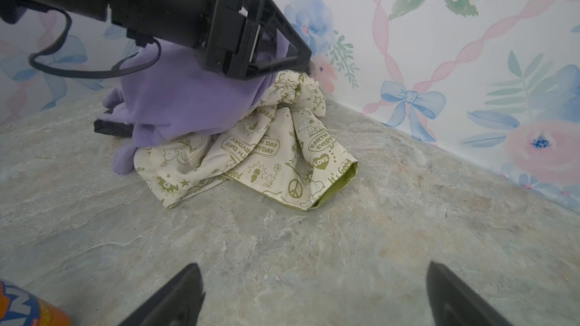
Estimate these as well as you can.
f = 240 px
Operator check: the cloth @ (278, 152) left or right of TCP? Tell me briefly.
Left, that's it.
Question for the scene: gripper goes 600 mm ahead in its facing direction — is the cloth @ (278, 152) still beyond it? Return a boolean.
False
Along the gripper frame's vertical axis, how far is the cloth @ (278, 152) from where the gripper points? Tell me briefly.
Go 129 mm down.
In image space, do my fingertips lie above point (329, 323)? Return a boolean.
True.
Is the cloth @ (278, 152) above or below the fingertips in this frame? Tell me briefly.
In the frame, the cloth @ (278, 152) is above the fingertips.
